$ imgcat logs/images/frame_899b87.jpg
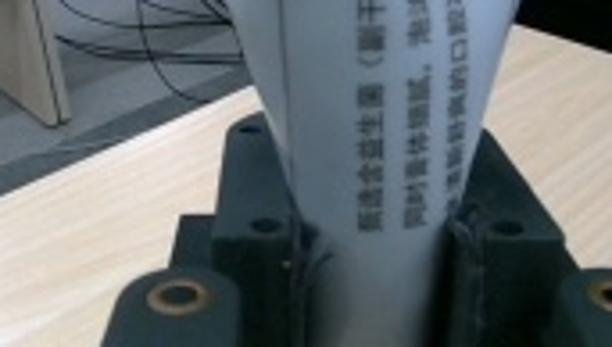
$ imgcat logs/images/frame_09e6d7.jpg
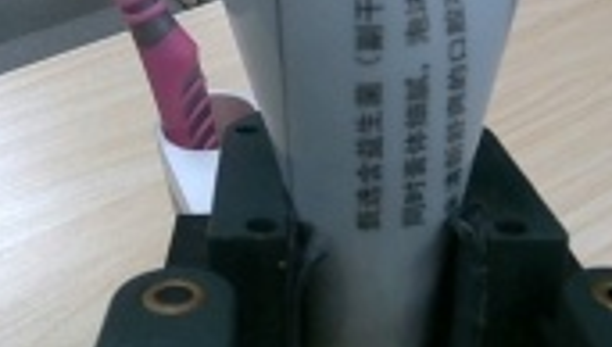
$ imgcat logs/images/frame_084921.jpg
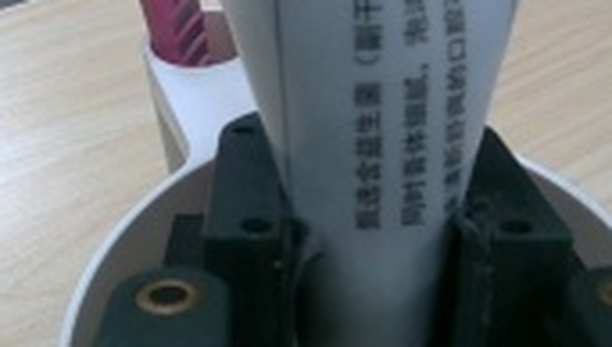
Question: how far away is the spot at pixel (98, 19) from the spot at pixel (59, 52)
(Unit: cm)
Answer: 3 cm.

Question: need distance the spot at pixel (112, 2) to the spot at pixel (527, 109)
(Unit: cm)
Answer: 19 cm.

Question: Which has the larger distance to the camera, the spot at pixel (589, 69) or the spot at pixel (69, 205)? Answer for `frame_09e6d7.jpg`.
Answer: The spot at pixel (589, 69).

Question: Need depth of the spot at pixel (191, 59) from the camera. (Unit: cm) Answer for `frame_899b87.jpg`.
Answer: 210 cm.

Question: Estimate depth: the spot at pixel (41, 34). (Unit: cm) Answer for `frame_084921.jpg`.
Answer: 33 cm.

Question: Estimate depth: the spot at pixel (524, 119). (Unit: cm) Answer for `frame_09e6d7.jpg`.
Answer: 31 cm.

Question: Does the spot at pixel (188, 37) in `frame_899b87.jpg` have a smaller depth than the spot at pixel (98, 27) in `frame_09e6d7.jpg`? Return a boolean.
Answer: False

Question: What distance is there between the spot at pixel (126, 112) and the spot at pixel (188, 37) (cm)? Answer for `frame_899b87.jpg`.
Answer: 39 cm.

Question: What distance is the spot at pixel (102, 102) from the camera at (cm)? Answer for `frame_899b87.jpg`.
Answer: 199 cm.

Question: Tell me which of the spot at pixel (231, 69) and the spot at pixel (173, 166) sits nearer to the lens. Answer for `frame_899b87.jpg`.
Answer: The spot at pixel (173, 166).

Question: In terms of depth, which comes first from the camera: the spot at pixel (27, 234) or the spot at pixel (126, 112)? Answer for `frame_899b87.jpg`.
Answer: The spot at pixel (27, 234).

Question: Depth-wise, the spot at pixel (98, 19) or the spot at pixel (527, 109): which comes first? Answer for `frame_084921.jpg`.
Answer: The spot at pixel (527, 109).

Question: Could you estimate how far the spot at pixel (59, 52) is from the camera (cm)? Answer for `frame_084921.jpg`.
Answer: 32 cm.

